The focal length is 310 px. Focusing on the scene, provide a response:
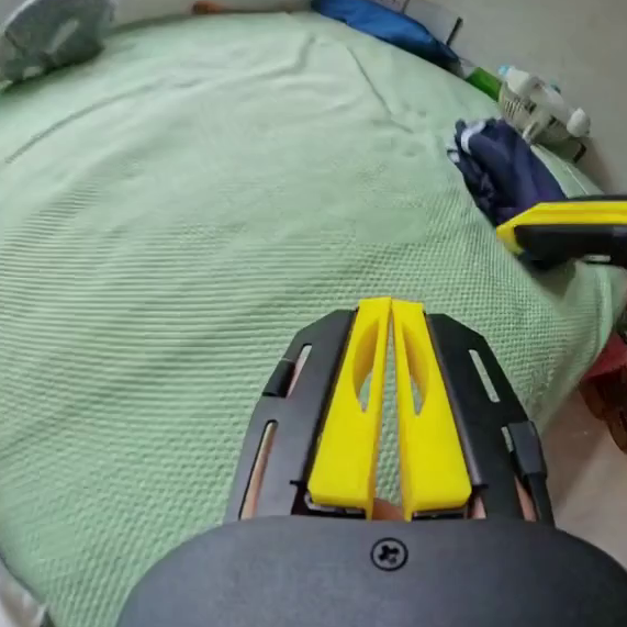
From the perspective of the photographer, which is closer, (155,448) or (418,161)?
(155,448)

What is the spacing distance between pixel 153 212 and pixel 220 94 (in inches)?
12.83

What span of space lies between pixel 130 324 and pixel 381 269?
261 millimetres

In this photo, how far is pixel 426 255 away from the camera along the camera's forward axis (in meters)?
0.343

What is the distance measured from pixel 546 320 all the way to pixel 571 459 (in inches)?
35.33

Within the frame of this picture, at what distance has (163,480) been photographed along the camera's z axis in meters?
0.220

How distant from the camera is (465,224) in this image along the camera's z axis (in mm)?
384

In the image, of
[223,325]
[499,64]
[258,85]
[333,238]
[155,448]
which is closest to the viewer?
[155,448]

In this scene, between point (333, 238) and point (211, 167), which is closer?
point (333, 238)

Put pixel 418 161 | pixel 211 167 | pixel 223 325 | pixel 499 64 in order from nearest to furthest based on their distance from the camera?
pixel 223 325 < pixel 211 167 < pixel 418 161 < pixel 499 64

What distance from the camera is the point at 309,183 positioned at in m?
0.379

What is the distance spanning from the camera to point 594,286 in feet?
1.296

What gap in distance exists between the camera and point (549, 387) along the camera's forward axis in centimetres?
29.0

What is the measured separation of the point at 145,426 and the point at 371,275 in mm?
259

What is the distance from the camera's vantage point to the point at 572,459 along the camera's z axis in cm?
75.5

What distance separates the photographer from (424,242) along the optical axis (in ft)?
1.158

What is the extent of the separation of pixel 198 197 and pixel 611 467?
1.525 metres

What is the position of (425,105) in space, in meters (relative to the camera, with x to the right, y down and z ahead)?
(0.237, -0.501, 0.606)

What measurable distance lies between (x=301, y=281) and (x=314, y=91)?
47.9 cm

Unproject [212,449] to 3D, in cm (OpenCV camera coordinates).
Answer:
(-8.6, 10.7, 23.4)

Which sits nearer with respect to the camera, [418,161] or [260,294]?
[260,294]

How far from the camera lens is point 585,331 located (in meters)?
0.362

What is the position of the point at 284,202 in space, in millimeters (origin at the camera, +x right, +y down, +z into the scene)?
(-38, -130, 359)
